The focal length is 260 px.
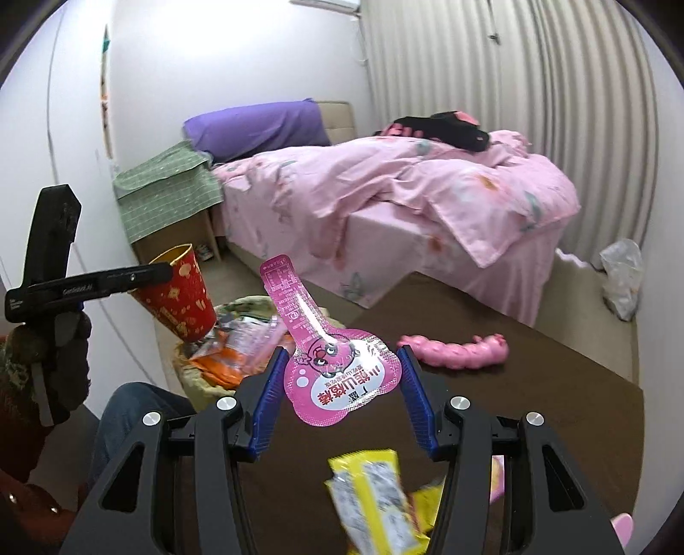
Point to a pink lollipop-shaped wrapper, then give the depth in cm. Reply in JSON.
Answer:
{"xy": [337, 380], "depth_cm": 10.7}

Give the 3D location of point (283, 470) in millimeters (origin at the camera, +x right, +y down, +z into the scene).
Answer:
(-58, 180, 208)

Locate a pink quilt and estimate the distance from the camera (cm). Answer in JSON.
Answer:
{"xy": [405, 192], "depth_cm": 53.8}

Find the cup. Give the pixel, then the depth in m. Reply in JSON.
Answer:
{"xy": [179, 294], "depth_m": 0.208}

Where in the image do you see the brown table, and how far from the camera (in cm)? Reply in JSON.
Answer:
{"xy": [535, 406], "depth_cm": 24.0}

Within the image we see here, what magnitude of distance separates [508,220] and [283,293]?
379 millimetres

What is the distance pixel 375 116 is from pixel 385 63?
645 millimetres

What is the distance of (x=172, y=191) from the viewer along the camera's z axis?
1329 millimetres

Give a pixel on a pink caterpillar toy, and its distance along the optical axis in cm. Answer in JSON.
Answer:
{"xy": [458, 350], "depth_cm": 29.6}

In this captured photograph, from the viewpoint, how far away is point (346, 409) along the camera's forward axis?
0.10 meters

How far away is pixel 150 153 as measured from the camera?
135.5cm

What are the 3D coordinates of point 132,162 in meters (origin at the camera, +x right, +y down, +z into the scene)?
(-1.505, -0.891, 1.283)

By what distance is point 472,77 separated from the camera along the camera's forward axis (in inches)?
57.25

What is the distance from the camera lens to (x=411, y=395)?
9.2cm

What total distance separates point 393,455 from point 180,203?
1726 mm

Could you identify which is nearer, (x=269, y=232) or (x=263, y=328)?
(x=263, y=328)

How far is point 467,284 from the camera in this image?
17.33 inches

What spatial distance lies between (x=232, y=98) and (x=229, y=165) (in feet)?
2.44

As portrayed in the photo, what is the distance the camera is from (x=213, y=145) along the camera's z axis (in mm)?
1524

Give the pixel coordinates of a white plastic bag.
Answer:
(622, 277)

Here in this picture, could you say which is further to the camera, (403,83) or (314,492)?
(403,83)

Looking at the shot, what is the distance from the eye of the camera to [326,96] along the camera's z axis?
206.3 cm
